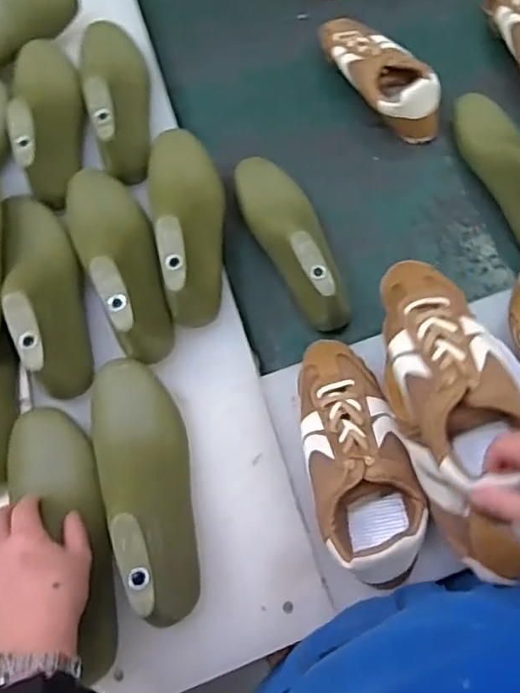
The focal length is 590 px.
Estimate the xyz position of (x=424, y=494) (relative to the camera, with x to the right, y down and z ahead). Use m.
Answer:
(0.146, 0.129, 0.506)

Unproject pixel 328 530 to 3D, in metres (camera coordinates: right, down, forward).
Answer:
(0.063, 0.158, 0.514)

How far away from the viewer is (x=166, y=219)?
607 mm

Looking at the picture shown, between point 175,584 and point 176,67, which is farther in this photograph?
point 176,67

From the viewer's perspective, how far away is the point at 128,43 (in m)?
0.781

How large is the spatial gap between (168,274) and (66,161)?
0.865 ft

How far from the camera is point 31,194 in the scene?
0.732 meters

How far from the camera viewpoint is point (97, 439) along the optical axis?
1.952 feet

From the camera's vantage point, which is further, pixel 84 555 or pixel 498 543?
pixel 84 555

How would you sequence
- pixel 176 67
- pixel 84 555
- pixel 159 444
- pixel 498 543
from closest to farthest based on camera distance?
pixel 498 543 → pixel 84 555 → pixel 159 444 → pixel 176 67

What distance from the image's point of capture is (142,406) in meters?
0.588

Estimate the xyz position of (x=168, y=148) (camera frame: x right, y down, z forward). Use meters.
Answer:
(-0.101, -0.233, 0.706)

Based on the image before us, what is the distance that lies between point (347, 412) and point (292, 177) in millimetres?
343

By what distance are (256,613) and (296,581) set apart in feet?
0.144

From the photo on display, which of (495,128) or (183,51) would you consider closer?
(495,128)

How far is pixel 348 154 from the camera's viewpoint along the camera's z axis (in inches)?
29.64

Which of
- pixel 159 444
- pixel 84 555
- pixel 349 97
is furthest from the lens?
pixel 349 97

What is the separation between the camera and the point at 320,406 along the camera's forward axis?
56.1 centimetres

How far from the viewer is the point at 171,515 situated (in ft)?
1.812

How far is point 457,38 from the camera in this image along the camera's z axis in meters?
0.820

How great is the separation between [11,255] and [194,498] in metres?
0.314

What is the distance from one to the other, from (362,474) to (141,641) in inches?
10.06

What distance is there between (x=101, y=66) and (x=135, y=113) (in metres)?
0.079
